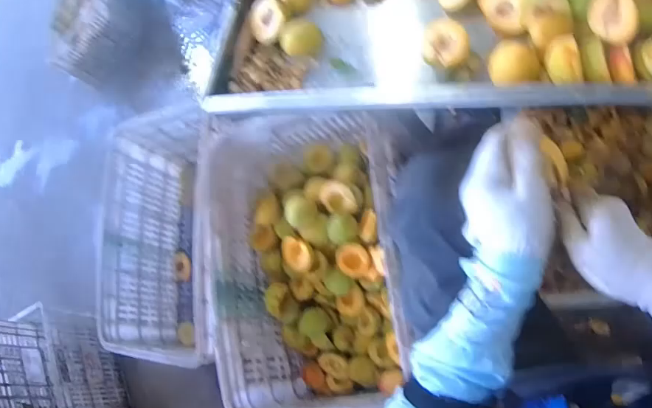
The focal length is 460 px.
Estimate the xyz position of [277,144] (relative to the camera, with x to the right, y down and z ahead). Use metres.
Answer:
(-0.096, -0.112, 0.877)

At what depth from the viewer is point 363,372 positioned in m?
0.844

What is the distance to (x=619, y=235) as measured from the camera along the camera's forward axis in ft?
0.968

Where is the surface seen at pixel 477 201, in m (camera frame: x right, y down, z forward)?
(0.117, -0.001, 0.339)

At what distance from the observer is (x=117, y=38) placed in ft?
4.824

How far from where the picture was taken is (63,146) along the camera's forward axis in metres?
1.524

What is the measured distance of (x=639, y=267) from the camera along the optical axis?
0.285 m

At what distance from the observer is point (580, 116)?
2.312 feet

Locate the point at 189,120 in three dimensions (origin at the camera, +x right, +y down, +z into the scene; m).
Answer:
(-0.309, -0.168, 0.962)

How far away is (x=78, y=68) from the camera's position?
150.8cm

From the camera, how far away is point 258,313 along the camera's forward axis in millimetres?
873

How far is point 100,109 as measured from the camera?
149.9 centimetres
